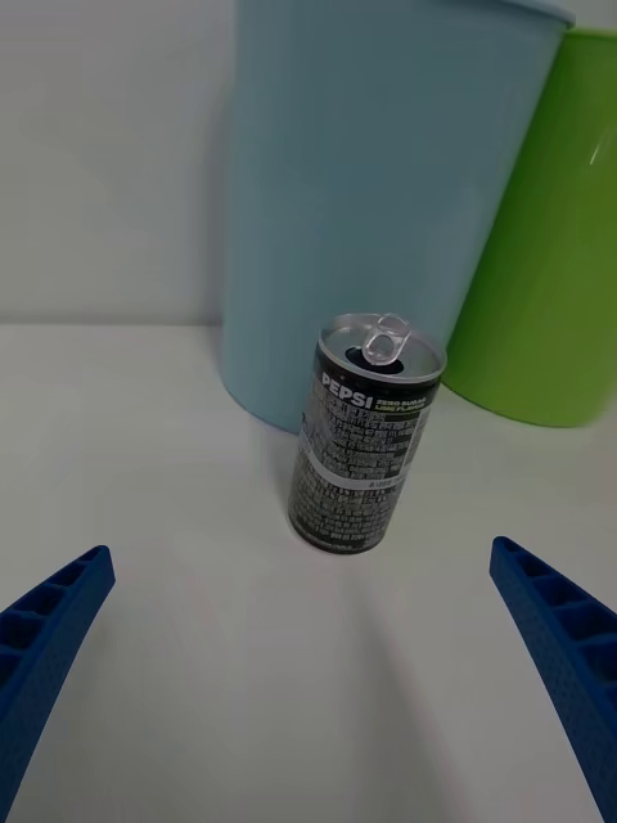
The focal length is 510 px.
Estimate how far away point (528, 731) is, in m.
0.183
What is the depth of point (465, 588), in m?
0.234
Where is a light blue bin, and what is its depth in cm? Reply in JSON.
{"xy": [372, 193], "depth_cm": 22.9}
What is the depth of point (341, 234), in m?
0.242
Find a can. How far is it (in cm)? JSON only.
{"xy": [364, 446], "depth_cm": 20.1}
